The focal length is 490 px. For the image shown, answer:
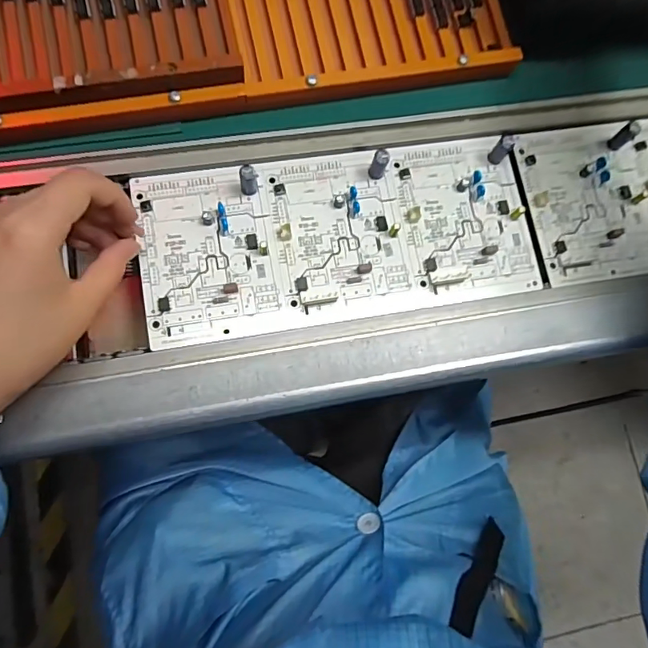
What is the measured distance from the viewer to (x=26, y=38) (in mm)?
285

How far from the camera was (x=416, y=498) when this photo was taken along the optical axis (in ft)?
1.448

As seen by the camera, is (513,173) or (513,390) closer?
(513,173)

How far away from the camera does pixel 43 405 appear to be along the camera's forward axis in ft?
0.893

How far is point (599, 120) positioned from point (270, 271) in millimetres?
253

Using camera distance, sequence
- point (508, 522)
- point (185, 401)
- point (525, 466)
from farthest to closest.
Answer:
point (525, 466) > point (508, 522) > point (185, 401)

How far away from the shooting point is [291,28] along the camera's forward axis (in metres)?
0.322

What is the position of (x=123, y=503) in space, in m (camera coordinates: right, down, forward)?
(-0.201, 0.180, 0.480)

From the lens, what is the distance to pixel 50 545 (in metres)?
0.947

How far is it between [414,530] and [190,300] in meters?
0.284

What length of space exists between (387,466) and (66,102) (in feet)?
1.291

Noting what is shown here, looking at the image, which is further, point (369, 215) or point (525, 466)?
point (525, 466)

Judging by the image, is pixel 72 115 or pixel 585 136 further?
pixel 585 136

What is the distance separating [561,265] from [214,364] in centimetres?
23.5

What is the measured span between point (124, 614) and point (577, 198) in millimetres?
479

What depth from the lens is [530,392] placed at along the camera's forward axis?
3.704 feet

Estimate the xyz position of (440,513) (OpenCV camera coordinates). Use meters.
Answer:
(0.107, 0.174, 0.446)

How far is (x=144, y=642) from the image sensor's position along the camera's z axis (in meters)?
0.383

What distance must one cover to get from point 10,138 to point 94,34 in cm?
7.9

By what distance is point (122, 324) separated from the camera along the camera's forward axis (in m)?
0.332

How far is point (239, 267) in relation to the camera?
1.005 feet

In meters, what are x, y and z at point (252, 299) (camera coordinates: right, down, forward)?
(-0.045, -0.015, 0.303)

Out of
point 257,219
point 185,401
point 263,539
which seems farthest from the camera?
point 263,539
